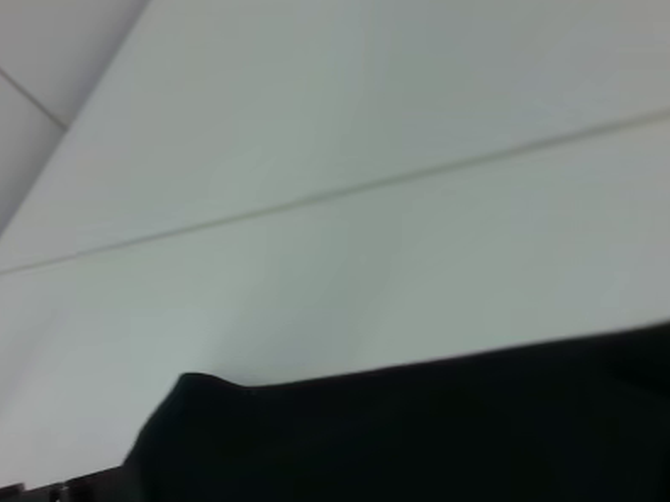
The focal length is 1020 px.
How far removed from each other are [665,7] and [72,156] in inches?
22.46

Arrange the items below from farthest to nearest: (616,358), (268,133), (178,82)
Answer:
1. (178,82)
2. (268,133)
3. (616,358)

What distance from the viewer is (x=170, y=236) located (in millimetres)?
658

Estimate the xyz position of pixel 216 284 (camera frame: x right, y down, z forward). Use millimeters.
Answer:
(-67, 19, 577)

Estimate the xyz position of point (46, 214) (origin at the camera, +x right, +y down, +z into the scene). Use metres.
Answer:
(-0.237, -0.030, 0.842)

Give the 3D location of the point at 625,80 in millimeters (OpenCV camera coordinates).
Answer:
(123, -72, 448)

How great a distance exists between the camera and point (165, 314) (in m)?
0.594

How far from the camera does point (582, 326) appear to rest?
14.68 inches

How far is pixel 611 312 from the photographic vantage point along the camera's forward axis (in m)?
0.368

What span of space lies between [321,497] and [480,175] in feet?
0.549

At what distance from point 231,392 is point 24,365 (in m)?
0.257

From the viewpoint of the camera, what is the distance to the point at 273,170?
617mm

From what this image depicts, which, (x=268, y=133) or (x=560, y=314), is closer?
(x=560, y=314)

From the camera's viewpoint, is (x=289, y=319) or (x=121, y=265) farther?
(x=121, y=265)

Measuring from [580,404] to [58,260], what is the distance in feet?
1.673

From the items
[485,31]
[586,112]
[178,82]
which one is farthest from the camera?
[178,82]

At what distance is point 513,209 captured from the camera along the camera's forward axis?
0.442 m

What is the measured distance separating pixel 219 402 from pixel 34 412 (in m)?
0.197

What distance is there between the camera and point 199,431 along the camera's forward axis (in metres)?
0.476

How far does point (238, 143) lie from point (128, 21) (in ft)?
1.371

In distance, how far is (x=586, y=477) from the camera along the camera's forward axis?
32.5 cm

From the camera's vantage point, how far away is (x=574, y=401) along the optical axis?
1.140ft
